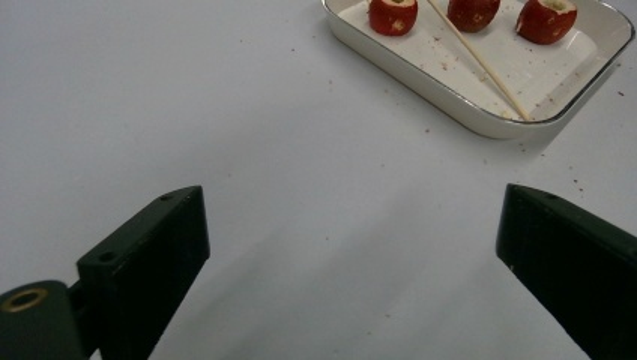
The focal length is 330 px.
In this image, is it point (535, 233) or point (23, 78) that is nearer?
point (535, 233)

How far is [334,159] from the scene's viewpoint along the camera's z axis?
150 millimetres

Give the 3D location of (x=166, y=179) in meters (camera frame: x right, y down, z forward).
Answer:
(-0.065, 0.000, 0.139)

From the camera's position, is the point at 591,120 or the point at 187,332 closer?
the point at 187,332

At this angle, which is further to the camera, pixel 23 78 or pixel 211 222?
pixel 23 78

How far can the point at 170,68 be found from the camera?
0.18 meters

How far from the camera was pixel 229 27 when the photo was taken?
20.1 centimetres

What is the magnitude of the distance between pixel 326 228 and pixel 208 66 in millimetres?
116

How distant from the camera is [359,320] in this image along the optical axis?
0.11 meters

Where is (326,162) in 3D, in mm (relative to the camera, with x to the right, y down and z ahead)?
(4, -8, 148)

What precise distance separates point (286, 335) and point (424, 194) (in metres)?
0.08

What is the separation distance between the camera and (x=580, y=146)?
0.16 m

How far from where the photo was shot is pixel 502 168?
0.15m

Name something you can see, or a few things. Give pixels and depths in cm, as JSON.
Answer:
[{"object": "tray", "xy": [458, 113], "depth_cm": 15.9}]

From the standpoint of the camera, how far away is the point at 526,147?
0.16 m

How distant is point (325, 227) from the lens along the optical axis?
131 millimetres

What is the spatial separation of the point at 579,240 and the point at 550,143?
0.12m

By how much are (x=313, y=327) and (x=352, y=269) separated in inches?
0.99
